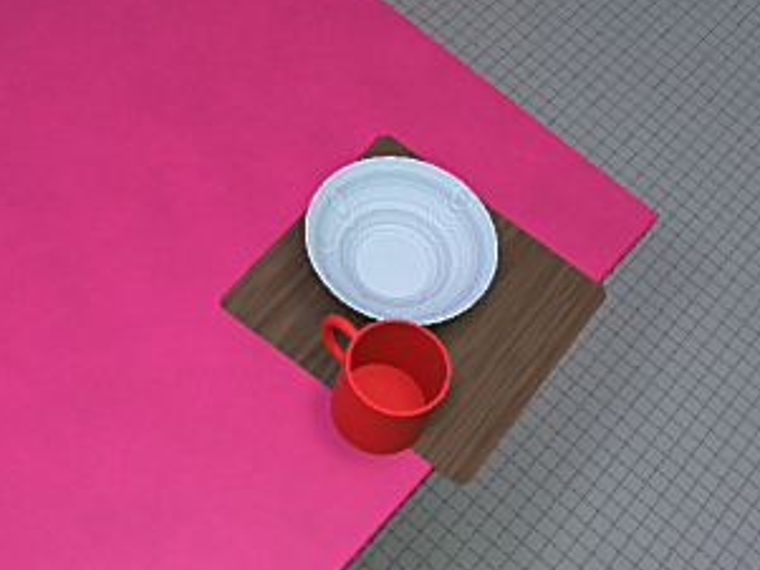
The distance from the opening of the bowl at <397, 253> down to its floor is 5.0 cm.
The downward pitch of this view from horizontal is 59 degrees.
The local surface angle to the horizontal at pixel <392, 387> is 1 degree.
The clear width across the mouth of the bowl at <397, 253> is 17.1 cm.
